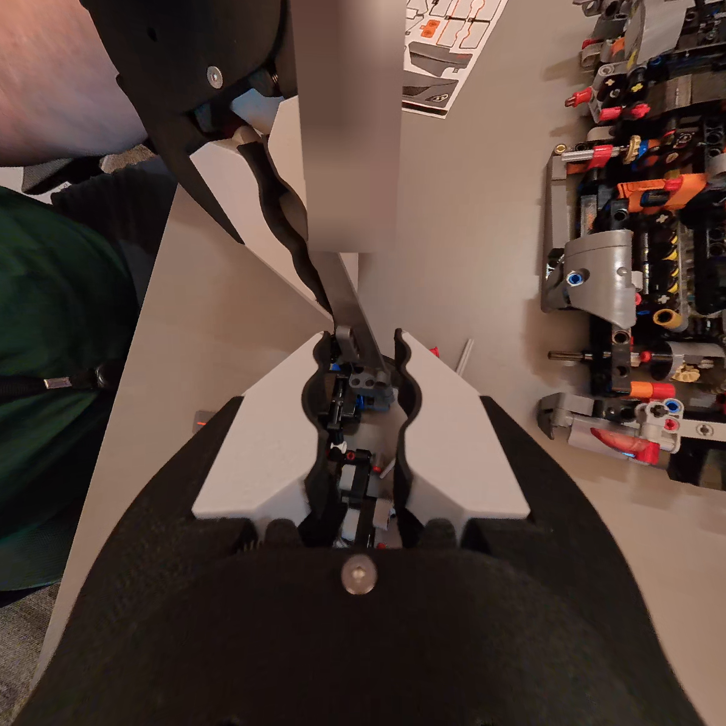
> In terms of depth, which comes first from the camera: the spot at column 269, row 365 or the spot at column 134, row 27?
spot at column 134, row 27
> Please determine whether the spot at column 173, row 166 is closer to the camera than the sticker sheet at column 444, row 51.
Yes.
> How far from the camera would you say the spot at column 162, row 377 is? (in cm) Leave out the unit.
25.2
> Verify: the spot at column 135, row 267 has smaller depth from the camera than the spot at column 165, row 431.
No.
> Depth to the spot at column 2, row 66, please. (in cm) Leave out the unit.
21.1
